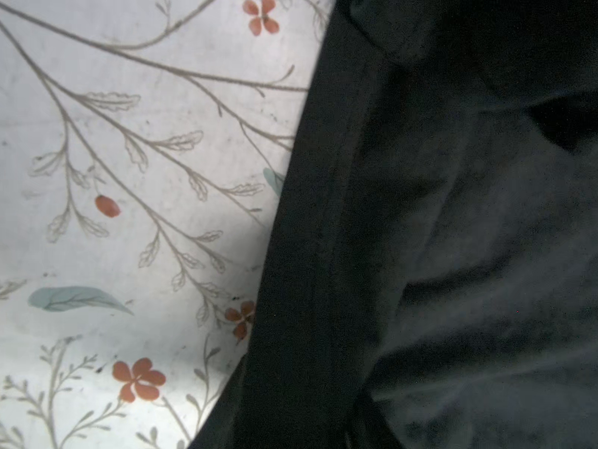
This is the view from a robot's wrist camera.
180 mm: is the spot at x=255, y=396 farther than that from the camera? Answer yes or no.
No
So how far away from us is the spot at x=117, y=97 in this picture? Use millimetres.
80
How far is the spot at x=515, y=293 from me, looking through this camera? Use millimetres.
101
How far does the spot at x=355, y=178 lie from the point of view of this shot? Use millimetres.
95
